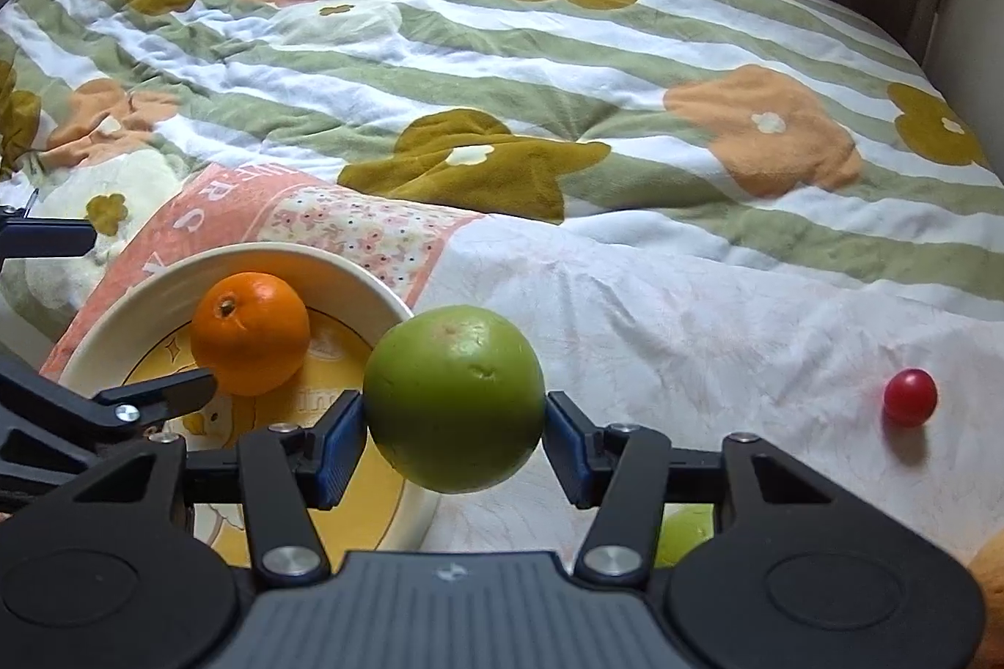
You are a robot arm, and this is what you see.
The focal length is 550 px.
> A bar sliding in from the left side of the image would reach which one last, the orange at [250, 332] or the large green fruit at [455, 398]?
the large green fruit
> Suppose a coordinate system puts the orange at [250, 332] at a higher x than the red cherry tomato at [911, 398]. Toward which image side, left or right, does x increase?
left
> Which way should the camera pan to bring the bowl at [107, 320] to the centre of the view, left or right?
left
> If this photo were rotated a full 360 degrees, would the large green fruit at [455, 398] end up to the right or left of the red cherry tomato at [911, 398]?
left
> For someone standing in front of the camera and facing it, is the bowl at [107, 320] to their left or right?
right
